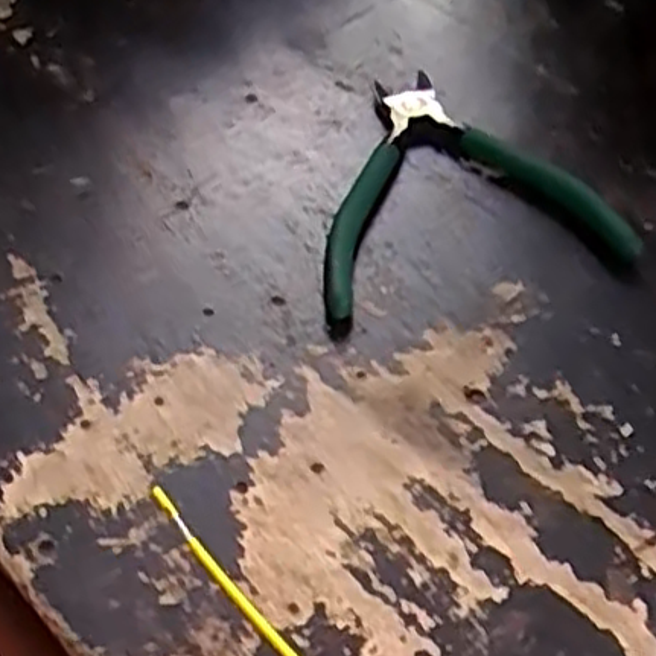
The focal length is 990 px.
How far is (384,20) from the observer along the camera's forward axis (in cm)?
52.2

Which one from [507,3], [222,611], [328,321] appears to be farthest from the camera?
[507,3]

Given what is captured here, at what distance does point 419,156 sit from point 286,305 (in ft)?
0.346

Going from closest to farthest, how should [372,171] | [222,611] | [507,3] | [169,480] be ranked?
[222,611] < [169,480] < [372,171] < [507,3]

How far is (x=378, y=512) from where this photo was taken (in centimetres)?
34.0

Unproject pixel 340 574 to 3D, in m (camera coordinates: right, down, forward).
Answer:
(0.004, 0.082, 0.327)

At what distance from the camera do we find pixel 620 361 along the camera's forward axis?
0.378 metres

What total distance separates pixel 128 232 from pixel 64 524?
0.142 metres

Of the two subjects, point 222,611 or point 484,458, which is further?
point 484,458

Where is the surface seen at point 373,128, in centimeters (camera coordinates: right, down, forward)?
(2.2, -9.5, 47.5)

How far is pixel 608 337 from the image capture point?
0.386 meters

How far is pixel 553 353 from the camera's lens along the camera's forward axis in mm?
382

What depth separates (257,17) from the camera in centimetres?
52.3

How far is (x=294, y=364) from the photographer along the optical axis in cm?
38.4

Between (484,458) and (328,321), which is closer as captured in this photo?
(484,458)

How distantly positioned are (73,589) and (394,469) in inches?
4.61

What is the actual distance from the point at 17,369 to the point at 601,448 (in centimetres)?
22.4

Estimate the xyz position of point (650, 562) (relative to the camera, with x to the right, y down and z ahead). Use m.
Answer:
(0.107, 0.078, 0.327)

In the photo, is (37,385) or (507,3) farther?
(507,3)

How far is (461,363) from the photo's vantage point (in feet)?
1.255

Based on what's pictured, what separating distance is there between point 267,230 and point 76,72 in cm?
15.7

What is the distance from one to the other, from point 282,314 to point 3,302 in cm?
11.6

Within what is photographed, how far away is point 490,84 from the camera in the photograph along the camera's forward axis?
49.0 centimetres
